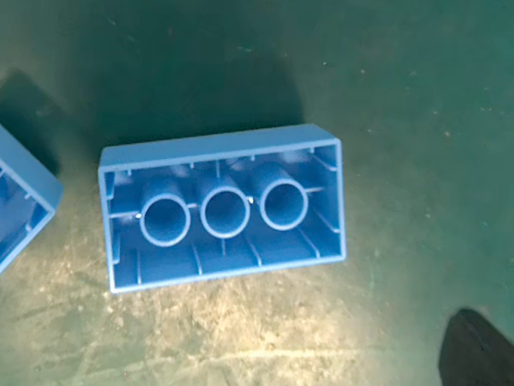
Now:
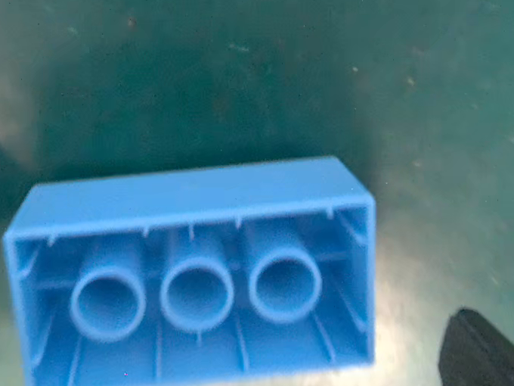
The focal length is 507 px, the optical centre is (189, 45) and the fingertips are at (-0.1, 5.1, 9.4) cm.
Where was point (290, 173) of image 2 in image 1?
[283, 131]
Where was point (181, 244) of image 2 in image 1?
[211, 180]
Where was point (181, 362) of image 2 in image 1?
[214, 262]
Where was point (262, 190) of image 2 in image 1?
[266, 140]
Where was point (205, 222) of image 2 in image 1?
[229, 161]
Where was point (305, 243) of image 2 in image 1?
[295, 179]
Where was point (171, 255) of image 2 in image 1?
[205, 188]
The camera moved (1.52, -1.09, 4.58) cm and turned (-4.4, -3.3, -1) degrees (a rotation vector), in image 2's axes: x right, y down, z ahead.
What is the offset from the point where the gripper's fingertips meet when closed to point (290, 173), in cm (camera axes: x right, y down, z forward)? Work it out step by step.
Same point in image 1: (283, 131)
Lens distortion: small
Corrected for the turn = (283, 131) rotated by (4.4, 3.3, 1) degrees = (311, 94)
Disparity in y = 94 - 173 = -79 px
Pixels from centre = 94 - 45 = 49 px
Depth = (focal length × move down - pixels from centre × move ahead) / disparity = (507 × (-1.09) - 49 × 4.58) / (-79) = (-552.63 - 224.42) / (-79) = -777.05 / (-79) = 9.8 cm
Right of the camera ≈ 2.0 cm
Down from the camera ≈ 2.3 cm
Offset = (right, down, depth) - fingertips = (2.0, 2.3, 9.8) - (-0.1, 5.1, 9.4) = (2.1, -2.8, 0.4) cm
Between the fingers? no
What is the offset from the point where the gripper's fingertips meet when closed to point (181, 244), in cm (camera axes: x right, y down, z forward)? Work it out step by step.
Same point in image 1: (211, 180)
Lens distortion: small
Corrected for the turn = (211, 180) rotated by (4.4, 3.3, 1) degrees = (238, 140)
Disparity in y = 140 - 244 = -104 px
Pixels from centre = 140 - 45 = 95 px
Depth = (focal length × move down - pixels from centre × move ahead) / disparity = (507 × (-1.09) - 95 × 4.58) / (-104) = (-552.63 - 435.1) / (-104) = -987.73 / (-104) = 9.5 cm
Right of the camera ≈ -0.2 cm
Down from the camera ≈ 3.5 cm
Offset = (right, down, depth) - fingertips = (-0.2, 3.5, 9.5) - (-0.1, 5.1, 9.4) = (-0.1, -1.6, 0.1) cm
Between the fingers? maybe
